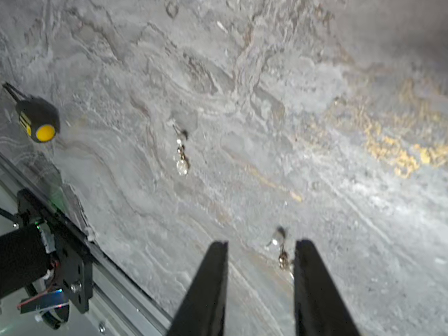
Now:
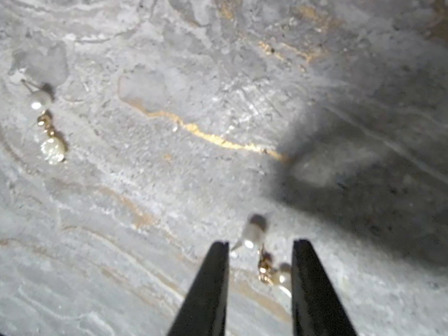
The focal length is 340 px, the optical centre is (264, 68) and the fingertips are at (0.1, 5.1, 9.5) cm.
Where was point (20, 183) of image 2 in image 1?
[160, 181]
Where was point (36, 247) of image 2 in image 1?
[161, 222]
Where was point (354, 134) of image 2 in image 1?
[331, 192]
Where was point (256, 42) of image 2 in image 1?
[289, 134]
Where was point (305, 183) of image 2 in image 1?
[306, 214]
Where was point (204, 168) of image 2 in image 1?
[257, 194]
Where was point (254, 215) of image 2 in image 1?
[280, 227]
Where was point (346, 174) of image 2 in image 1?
[326, 213]
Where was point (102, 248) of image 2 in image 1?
[197, 230]
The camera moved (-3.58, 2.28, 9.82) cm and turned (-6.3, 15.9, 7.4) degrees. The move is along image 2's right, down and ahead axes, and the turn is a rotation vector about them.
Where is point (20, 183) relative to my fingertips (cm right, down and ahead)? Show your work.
Same point in image 1: (160, 181)
Lens distortion: small
With the camera's turn undone = (160, 181) rotated by (6.3, -15.9, -7.4) degrees = (66, 172)
Shift in x = 66 - 20 = 46 px
Pixels from centre = 66 - 264 = -198 px
Depth = (focal length · move right - pixels from centre · move ahead) / shift = (340 · (-3.58) - (-198) · 9.82) / 46 = (-1217.2 - (-1944.36)) / 46 = 727.16 / 46 = 15.8 cm
Right of the camera ≈ -11.3 cm
Down from the camera ≈ 5.0 cm
From the fingertips = (right, down, depth) - fingertips = (-11.3, 5.0, 15.8) - (0.1, 5.1, 9.5) = (-11.4, -0.1, 6.3) cm
Would the fingertips close on that exact spot? no
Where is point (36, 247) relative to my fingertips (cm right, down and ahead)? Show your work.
Same point in image 1: (161, 222)
Lens distortion: small
With the camera's turn undone = (161, 222) rotated by (6.3, -15.9, -7.4) degrees = (75, 214)
Shift in x = 75 - 36 = 39 px
Pixels from centre = 75 - 264 = -189 px
Depth = (focal length · move right - pixels from centre · move ahead) / shift = (340 · (-3.58) - (-189) · 9.82) / 39 = (-1217.2 - (-1855.98)) / 39 = 638.78 / 39 = 16.4 cm
Right of the camera ≈ -11.0 cm
Down from the camera ≈ 8.1 cm
From the fingertips = (right, down, depth) - fingertips = (-11.0, 8.1, 16.4) - (0.1, 5.1, 9.5) = (-11.1, 3.0, 6.9) cm
Would the fingertips close on that exact spot? no
